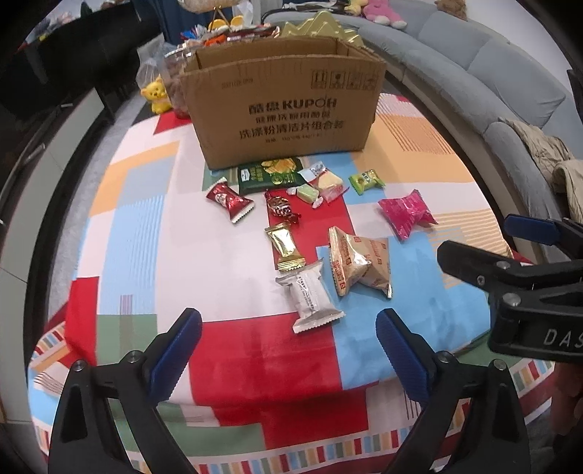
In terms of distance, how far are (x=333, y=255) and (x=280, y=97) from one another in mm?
179

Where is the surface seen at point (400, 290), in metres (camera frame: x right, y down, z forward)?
(0.122, 0.047, 0.222)

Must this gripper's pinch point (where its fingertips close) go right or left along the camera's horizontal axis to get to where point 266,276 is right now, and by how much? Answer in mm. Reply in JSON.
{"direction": "left", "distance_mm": 23}

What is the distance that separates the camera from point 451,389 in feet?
0.157

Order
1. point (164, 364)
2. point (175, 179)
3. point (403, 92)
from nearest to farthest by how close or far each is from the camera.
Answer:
point (164, 364), point (175, 179), point (403, 92)

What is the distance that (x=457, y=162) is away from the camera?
0.316 meters

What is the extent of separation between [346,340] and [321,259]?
0.084m

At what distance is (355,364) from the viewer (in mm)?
191

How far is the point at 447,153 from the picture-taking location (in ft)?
1.064

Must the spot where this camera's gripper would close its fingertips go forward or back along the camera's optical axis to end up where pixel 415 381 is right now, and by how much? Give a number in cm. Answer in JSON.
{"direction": "back", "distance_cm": 6.5}

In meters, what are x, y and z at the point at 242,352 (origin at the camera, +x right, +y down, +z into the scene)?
(-0.046, 0.102, 0.199)

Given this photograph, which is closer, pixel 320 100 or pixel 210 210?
pixel 320 100

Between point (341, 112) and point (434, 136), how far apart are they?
0.868ft

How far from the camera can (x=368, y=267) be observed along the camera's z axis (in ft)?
0.638

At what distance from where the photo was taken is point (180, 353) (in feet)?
0.277

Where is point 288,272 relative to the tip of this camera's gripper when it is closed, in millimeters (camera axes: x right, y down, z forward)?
(0, -10, 102)

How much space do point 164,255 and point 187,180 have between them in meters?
0.116

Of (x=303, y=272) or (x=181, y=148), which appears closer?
(x=303, y=272)

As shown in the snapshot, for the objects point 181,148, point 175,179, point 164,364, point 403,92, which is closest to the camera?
point 164,364

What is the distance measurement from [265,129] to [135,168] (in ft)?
0.827

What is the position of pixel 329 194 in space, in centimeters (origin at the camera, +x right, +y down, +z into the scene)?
(4.9, -6.6, 26.6)

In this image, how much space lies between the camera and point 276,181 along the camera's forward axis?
27.0 centimetres

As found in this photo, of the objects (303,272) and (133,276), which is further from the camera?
(133,276)

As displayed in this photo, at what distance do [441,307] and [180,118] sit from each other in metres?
0.540

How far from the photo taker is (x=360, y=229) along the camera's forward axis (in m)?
0.253

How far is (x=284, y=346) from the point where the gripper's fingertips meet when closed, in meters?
0.093

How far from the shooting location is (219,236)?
0.823 feet
